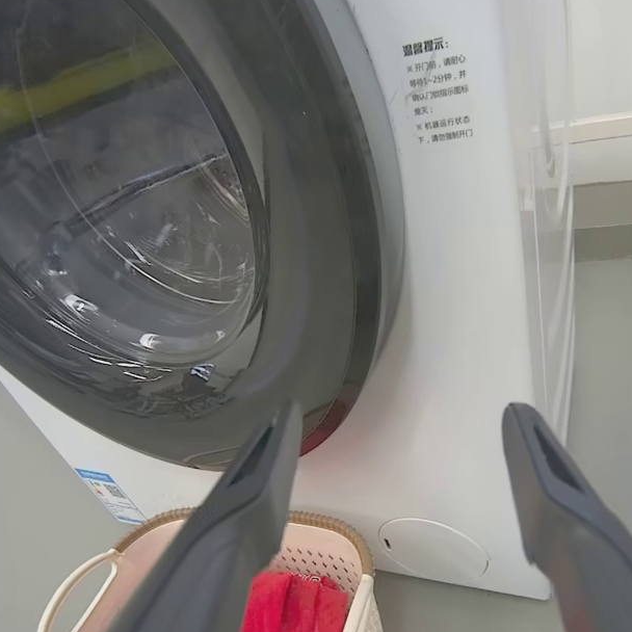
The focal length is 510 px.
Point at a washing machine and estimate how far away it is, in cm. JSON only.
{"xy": [203, 165], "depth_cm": 34.7}
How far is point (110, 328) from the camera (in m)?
0.456
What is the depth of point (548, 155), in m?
0.336
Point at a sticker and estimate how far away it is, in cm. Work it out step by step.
Pixel: (439, 103)
Endpoints: (406, 92), (471, 89)
Size in the image = sqrt((471 - 406)^2 + (92 - 89)^2) = 65 px
True size: about 3.2 cm
Distance from the camera = focal length * true size / size in the image = 510 * 3.2 / 65 = 25.1 cm
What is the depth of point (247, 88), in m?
0.232
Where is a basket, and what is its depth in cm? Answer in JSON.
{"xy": [323, 550], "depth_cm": 46.7}
